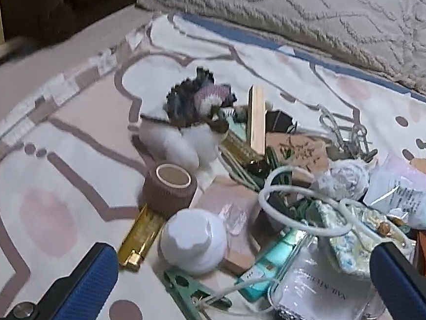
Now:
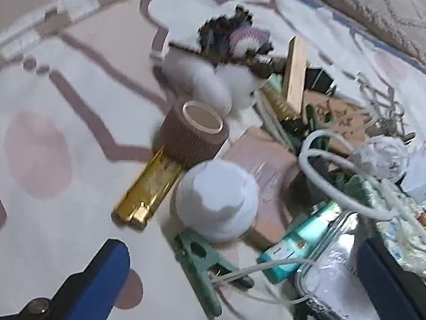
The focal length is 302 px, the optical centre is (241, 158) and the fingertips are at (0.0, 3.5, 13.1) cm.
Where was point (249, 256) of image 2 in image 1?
[228, 282]
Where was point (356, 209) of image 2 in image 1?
[310, 231]
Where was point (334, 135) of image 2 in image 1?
[295, 169]
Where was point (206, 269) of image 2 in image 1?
[189, 296]
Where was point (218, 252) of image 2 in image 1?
[199, 281]
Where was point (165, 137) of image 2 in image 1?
[147, 195]
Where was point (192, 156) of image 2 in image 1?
[169, 209]
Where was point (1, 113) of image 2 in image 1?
[13, 191]
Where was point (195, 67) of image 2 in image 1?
[164, 134]
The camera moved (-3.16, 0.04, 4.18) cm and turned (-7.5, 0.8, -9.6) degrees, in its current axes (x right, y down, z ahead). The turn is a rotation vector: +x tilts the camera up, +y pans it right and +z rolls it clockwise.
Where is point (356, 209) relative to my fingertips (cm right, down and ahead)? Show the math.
In image 1: (310, 231)
Lens distortion: too large to triangulate
Depth by eye ≈ 17.0 cm
Right of the camera ≈ 6.9 cm
Down from the camera ≈ 3.0 cm
Offset = (right, down, depth) − fingertips = (6.9, 3.0, 17.0) − (0.0, 3.5, 13.1) = (6.9, -0.5, 3.9) cm
Between the fingers? no
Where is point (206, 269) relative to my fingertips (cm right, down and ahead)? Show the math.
In image 1: (189, 296)
Lens distortion: too large to triangulate
Depth by eye ≈ 15.8 cm
Right of the camera ≈ -2.0 cm
Down from the camera ≈ 6.1 cm
Offset = (right, down, depth) − fingertips = (-2.0, 6.1, 15.8) − (0.0, 3.5, 13.1) = (-2.0, 2.6, 2.7) cm
Between the fingers? no
